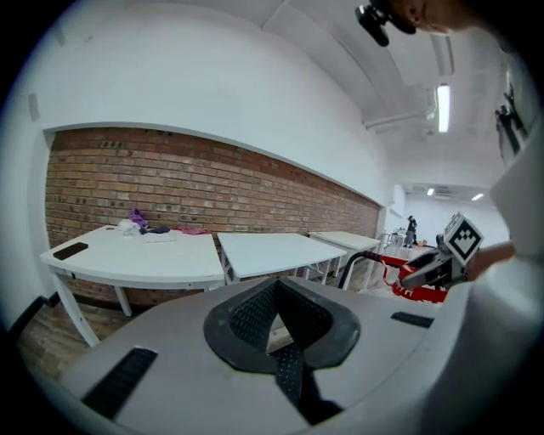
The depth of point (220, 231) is 37 in.
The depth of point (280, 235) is 45 in.
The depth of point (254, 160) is 40 in.
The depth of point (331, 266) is 73 in.
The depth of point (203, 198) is 34 in.
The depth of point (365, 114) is 70 in.
